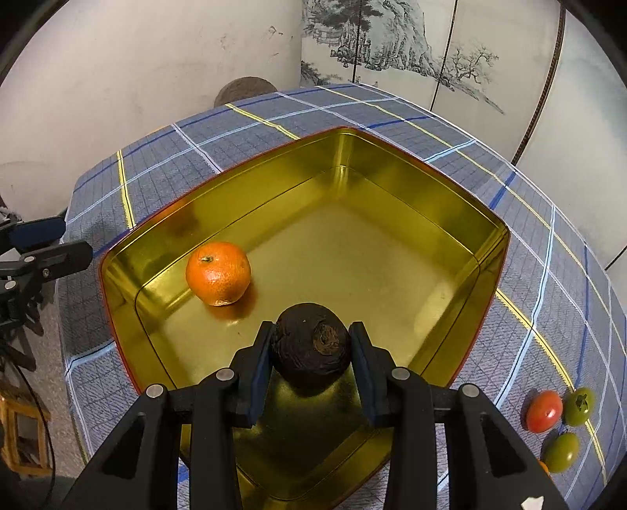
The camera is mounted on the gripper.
Operator: how far away is the surface at (x=272, y=70) from the surface at (x=142, y=135)
Robot: The actual distance between the surface at (x=142, y=135) and the surface at (x=272, y=70) is close to 0.946 meters.
Operator: I'm trying to tell which is farther from the camera, the surface at (x=463, y=144) or the surface at (x=272, y=70).
Robot: Measured from the camera, the farther of the surface at (x=463, y=144) and the surface at (x=272, y=70) is the surface at (x=272, y=70).
Operator: What's the z-distance of the surface at (x=328, y=464) from the camera?
Robot: Along the camera's viewing axis, the surface at (x=328, y=464) is 0.098 meters out.
